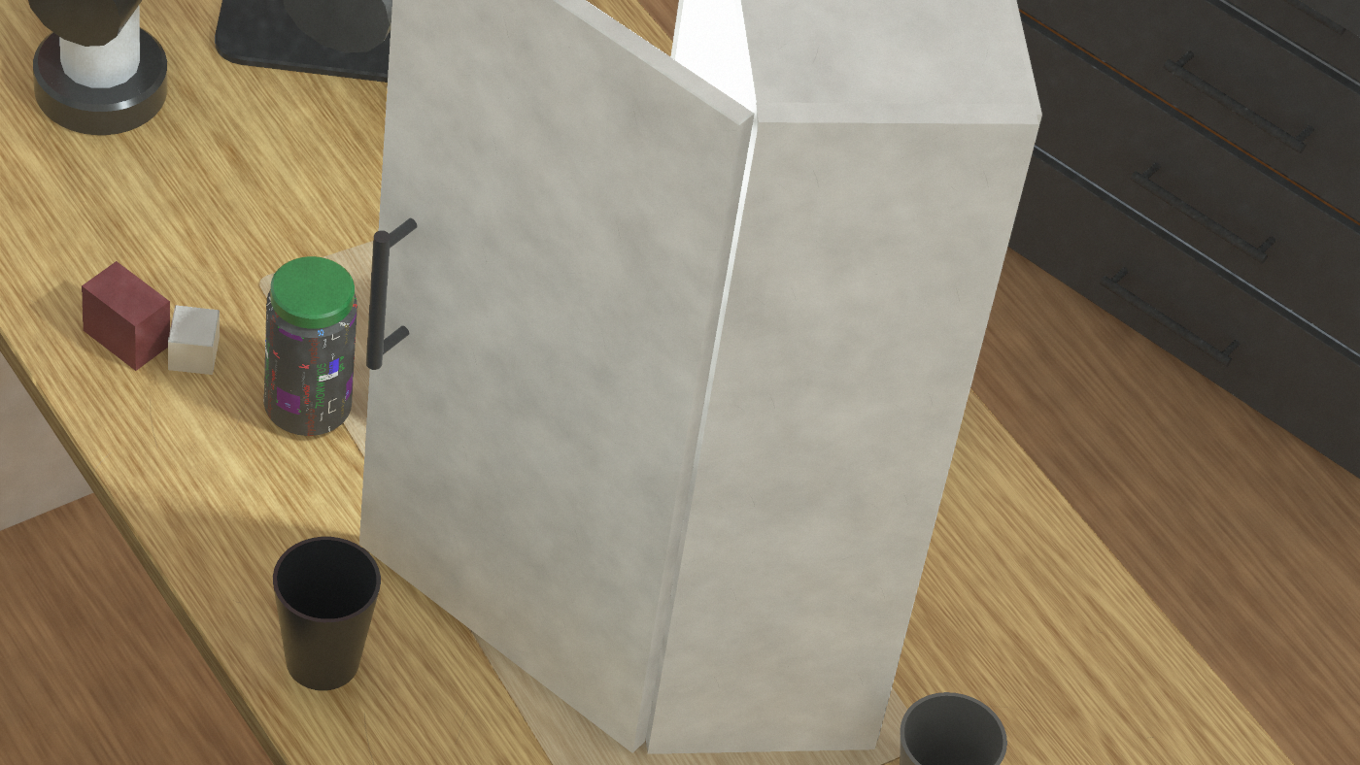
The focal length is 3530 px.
**Question:** Could you estimate how far the block at column 193, row 340 is from the camera, in feet? Format: JSON
**Answer:** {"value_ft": 8.8}

**Question:** Estimate depth: the jar at column 310, row 346. In feet, please. Format: JSON
**Answer:** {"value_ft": 8.5}

**Question:** Can you tell how far the cup at column 324, row 609 is from the camera, in feet? Format: JSON
**Answer:** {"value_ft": 8.3}

**Question:** Point column 830, row 271 or point column 380, row 517: which one is nearer the camera? Format: JSON
**Answer:** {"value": "point column 830, row 271"}

**Question:** What distance separates point column 1060, row 669 from the camera, in feet? Format: JSON
**Answer:** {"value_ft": 8.5}

**Question:** Let me know the depth of point column 310, row 629. In feet, please. Format: JSON
**Answer:** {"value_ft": 8.0}

**Question:** How far from the camera would you say point column 884, row 719 is, in feet? Format: JSON
**Answer:** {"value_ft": 8.4}

**Question:** depth from camera for point column 999, row 514
In feet, please. Format: JSON
**Answer:** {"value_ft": 8.8}

